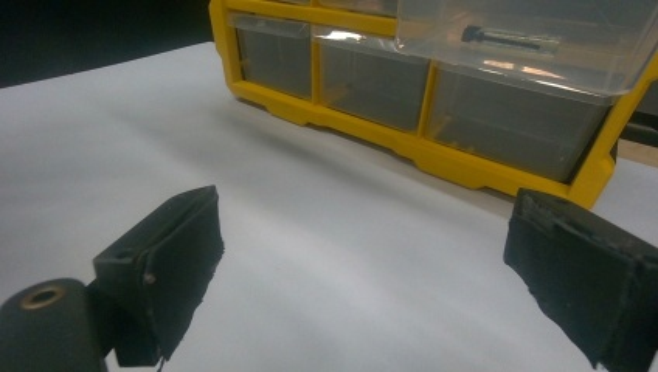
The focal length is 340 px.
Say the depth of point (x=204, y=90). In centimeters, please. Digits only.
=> 46.0
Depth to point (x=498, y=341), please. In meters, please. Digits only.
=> 0.178
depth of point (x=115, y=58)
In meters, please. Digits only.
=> 0.551
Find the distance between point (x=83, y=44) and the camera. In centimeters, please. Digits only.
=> 51.0
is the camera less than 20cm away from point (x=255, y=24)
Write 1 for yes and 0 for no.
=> 0
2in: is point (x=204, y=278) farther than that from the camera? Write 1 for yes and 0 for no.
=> 1
